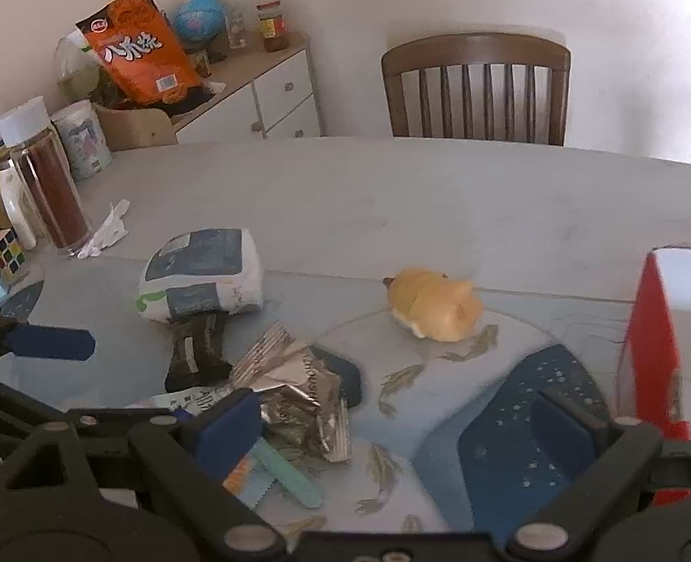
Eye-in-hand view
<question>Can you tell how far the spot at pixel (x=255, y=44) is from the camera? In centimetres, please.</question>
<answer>Around 127.1 centimetres.</answer>
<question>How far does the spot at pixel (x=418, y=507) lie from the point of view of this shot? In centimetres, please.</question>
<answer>The depth is 26.8 centimetres.</answer>
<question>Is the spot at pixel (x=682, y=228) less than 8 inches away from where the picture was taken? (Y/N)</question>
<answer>N</answer>
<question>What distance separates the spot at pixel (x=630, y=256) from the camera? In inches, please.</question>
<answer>Its depth is about 15.8 inches.</answer>
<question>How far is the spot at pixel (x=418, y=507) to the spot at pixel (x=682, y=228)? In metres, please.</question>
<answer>roughly 0.387 metres</answer>
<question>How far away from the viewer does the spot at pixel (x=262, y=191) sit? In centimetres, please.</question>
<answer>61.2 centimetres or so.</answer>
